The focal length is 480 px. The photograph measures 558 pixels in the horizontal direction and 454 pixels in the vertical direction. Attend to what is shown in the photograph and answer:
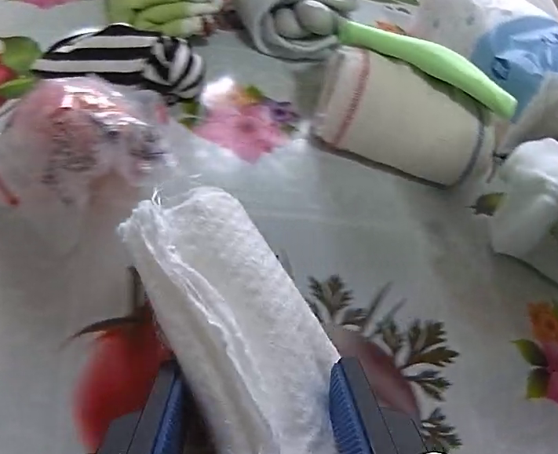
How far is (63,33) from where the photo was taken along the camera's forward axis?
0.232m

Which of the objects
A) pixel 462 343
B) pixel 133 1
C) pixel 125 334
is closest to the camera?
pixel 125 334

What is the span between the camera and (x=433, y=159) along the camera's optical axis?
7.65 inches

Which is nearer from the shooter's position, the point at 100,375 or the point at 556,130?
the point at 100,375

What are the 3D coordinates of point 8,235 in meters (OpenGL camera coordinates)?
(-0.090, -0.002, -0.143)

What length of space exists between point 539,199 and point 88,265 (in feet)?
0.558

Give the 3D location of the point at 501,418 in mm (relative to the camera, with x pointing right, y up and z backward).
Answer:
(77, -64, -143)

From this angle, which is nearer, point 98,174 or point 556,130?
point 98,174

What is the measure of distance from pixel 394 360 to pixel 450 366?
2.2 centimetres

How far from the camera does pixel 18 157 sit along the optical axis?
0.471 ft

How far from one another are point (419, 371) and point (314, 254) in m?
0.054

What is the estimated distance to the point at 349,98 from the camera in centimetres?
18.2

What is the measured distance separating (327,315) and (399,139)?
81 mm

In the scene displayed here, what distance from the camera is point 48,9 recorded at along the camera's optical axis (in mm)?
250

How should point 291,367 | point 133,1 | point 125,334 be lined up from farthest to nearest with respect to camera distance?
point 133,1 → point 125,334 → point 291,367

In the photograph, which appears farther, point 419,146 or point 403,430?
point 419,146

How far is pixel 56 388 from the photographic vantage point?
0.380 ft

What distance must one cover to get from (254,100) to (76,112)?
0.339 feet

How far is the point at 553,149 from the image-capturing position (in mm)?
193

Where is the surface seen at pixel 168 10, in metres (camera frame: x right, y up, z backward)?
(-0.053, 0.107, -0.217)

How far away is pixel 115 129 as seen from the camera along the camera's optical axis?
0.141 m

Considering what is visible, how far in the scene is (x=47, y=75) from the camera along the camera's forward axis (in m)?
0.183

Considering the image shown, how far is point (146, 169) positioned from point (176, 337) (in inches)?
2.29
